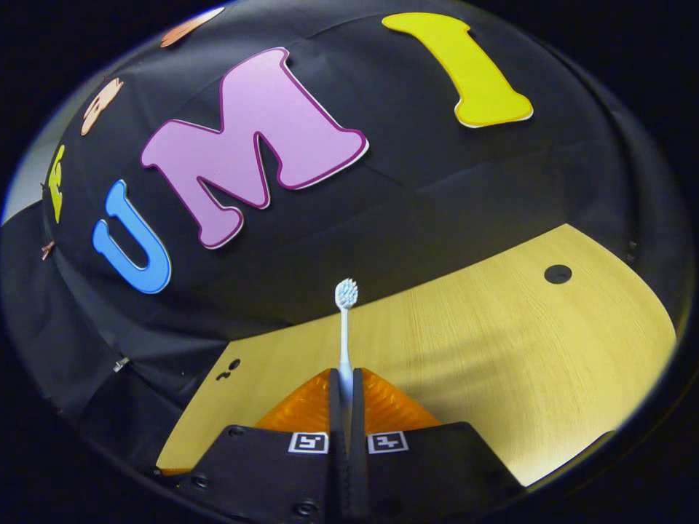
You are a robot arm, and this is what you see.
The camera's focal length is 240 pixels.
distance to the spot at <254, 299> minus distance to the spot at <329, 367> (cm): 10.4
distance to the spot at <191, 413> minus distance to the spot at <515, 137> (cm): 15.6
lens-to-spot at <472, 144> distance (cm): 28.5
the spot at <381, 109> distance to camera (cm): 26.4
